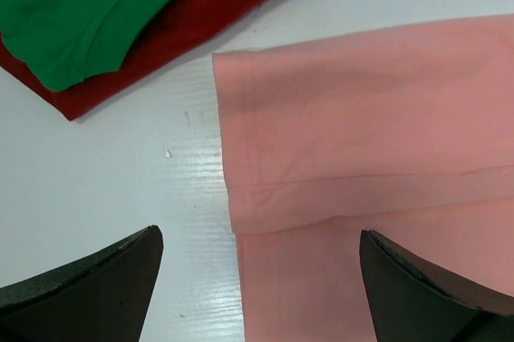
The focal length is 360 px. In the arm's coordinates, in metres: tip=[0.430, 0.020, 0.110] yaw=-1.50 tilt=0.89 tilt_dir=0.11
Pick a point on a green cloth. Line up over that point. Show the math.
Green cloth: pixel (72, 25)
Spot straight below the gripper: (272, 220)
Offset right in the picture ≈ -0.110 m
Offset up in the picture ≈ 0.111 m
Picture right, in the arm's axes = (cos(yaw), sin(yaw)) = (cos(-1.50), sin(-1.50)) = (0.071, -0.997)
Picture up, in the arm's axes = (-sin(yaw), cos(yaw)) = (0.997, 0.071)
Move = offset right × picture right + offset up × picture up = -0.110 × (0.071, -0.997) + 0.111 × (0.997, 0.071) = (0.103, 0.118) m
Goal = tip + move = (0.430, 0.020) + (0.103, 0.118) = (0.533, 0.138) m
Distance to move = √(0.103² + 0.118²) = 0.157 m
Lined up before the move (within 0.02 m)? 0.157 ≥ 0.02, so no
